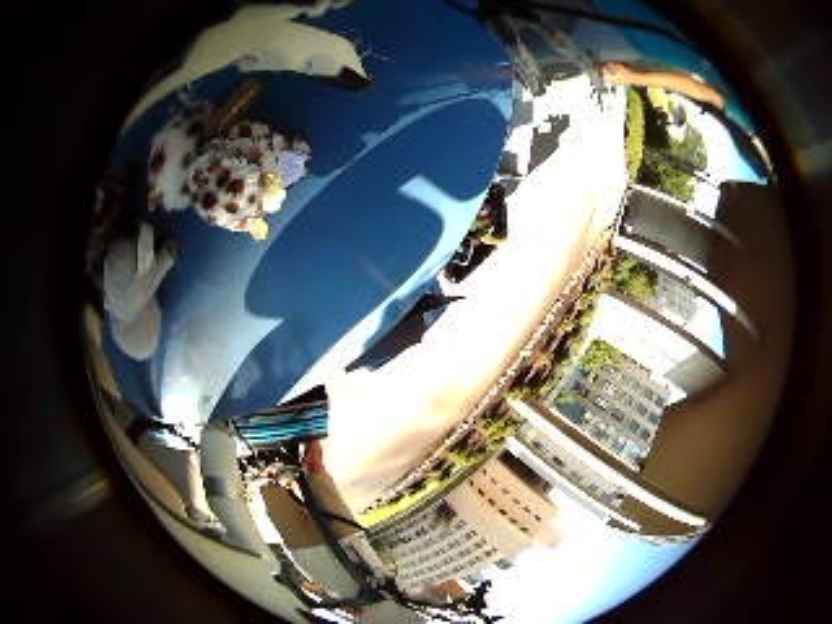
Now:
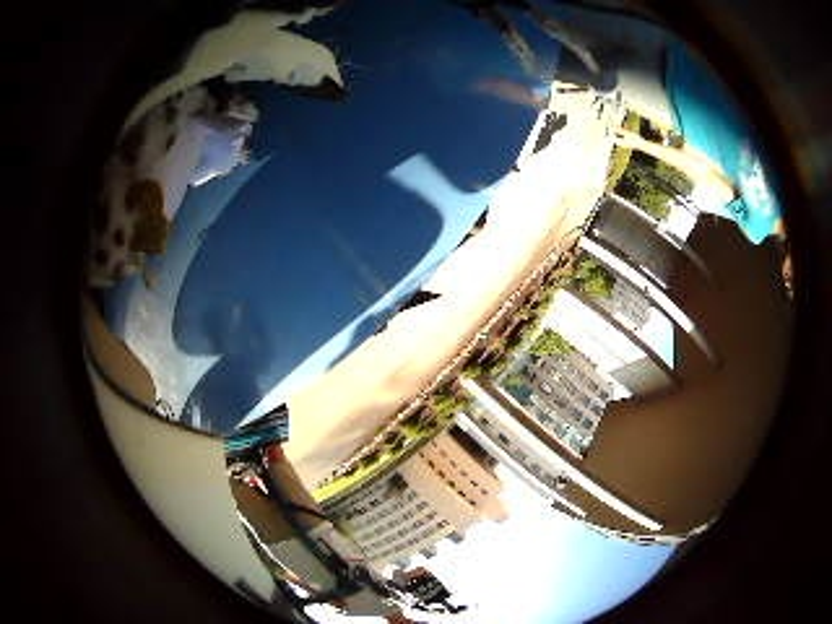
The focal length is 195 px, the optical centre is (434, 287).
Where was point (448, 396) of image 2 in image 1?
[496, 419]
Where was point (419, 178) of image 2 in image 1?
[413, 187]
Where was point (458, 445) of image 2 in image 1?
[510, 472]
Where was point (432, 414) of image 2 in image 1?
[481, 439]
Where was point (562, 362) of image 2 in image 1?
[615, 373]
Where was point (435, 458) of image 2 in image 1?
[485, 486]
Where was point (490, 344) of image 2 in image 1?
[536, 361]
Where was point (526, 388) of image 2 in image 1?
[580, 406]
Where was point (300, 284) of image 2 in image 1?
[339, 263]
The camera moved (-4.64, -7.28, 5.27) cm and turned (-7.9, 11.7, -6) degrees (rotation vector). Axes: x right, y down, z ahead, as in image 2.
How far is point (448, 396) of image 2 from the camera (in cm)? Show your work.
Match in image 1: (496, 419)
Lens distortion: too large to triangulate
Estimated depth ≈ 434.1 cm
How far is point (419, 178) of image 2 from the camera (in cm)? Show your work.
Match in image 1: (413, 187)
Lens distortion: too large to triangulate
Estimated depth ≈ 16.5 cm
